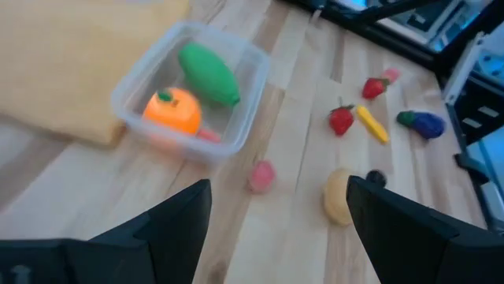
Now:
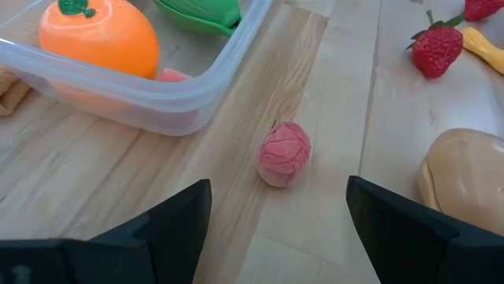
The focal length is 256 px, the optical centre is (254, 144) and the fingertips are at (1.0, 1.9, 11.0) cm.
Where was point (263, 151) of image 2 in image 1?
[253, 174]
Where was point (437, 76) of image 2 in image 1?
[341, 135]
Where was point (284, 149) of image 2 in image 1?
[263, 174]
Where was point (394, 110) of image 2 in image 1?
[317, 152]
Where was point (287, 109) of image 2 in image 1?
[262, 149]
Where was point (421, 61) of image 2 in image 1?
[333, 125]
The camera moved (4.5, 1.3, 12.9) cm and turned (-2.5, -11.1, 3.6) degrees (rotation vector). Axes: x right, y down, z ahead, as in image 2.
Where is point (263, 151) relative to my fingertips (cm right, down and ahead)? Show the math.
Same point in image 1: (253, 174)
Lens distortion: small
With the camera's turn undone = (253, 174) rotated by (2.5, 11.1, -3.6) degrees = (305, 162)
Shift in x = 305 - 263 = 42 px
Pixels from centre = 305 - 254 = 51 px
Depth = (focal length × move right - pixels from centre × move ahead) / shift = (256 × 4.5 - 51 × 12.9) / 42 = (1152 - 657.9) / 42 = 494.1 / 42 = 11.8 cm
Right of the camera = (x - centre x) × depth / focal length = (263 - 254) × 11.8 / 256 = 0.4 cm
Down from the camera = (y - centre y) × depth / focal length = (151 - 144) × 11.8 / 256 = 0.3 cm
From the fingertips = (right, down, depth) - fingertips = (0.4, 0.3, 11.8) - (1.0, 1.9, 11.0) = (-0.6, -1.6, 0.8) cm
Would closing now pinch that exact spot? maybe
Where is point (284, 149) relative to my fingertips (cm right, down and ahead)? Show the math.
Same point in image 1: (263, 174)
Lens distortion: small
With the camera's turn undone = (263, 174) rotated by (2.5, 11.1, -3.6) degrees = (315, 161)
Shift in x = 315 - 284 = 31 px
Pixels from centre = 315 - 254 = 61 px
Depth = (focal length × move right - pixels from centre × move ahead) / shift = (256 × 4.5 - 61 × 12.9) / 31 = (1152 - 786.9) / 31 = 365.1 / 31 = 11.8 cm
Right of the camera = (x - centre x) × depth / focal length = (284 - 254) × 11.8 / 256 = 1.4 cm
Down from the camera = (y - centre y) × depth / focal length = (149 - 144) × 11.8 / 256 = 0.2 cm
From the fingertips = (right, down, depth) - fingertips = (1.4, 0.2, 11.8) - (1.0, 1.9, 11.0) = (0.4, -1.7, 0.8) cm
Would closing now pinch that exact spot? maybe
